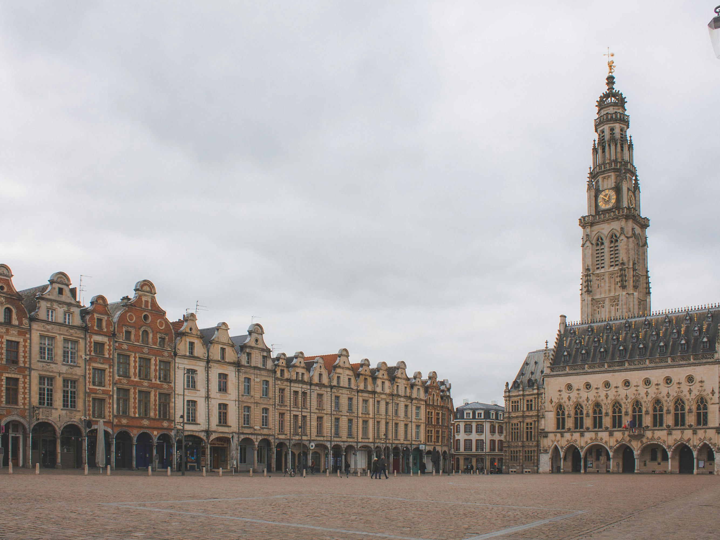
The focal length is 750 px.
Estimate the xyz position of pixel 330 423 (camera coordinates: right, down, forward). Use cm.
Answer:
(-290, 1498, 7290)

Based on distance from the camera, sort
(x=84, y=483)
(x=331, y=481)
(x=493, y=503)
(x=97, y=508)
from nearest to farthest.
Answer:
1. (x=97, y=508)
2. (x=493, y=503)
3. (x=84, y=483)
4. (x=331, y=481)

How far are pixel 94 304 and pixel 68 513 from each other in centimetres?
3902

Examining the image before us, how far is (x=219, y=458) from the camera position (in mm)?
62005

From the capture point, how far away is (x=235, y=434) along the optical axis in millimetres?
62494

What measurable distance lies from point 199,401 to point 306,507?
41.3 meters

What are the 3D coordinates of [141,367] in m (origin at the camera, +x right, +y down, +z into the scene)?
(-16.43, 7.31, 56.11)

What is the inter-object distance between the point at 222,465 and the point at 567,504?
43276mm

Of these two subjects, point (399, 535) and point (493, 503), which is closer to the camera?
point (399, 535)

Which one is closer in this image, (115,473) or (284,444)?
(115,473)

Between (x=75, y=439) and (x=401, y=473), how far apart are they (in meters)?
37.6

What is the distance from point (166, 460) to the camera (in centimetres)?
5716

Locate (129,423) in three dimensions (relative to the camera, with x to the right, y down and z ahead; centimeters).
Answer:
(-1669, 1109, 5408)

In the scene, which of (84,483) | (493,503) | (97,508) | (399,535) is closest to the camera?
(399,535)

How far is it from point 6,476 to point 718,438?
68.7m

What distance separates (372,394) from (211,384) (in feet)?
74.0

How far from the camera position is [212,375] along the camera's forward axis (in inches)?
2427

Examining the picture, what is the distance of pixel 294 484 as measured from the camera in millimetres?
36683

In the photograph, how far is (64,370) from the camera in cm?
5086

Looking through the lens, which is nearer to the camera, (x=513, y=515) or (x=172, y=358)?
(x=513, y=515)

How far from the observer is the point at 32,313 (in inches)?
1976

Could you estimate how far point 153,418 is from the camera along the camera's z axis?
183 feet

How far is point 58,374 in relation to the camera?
1984 inches
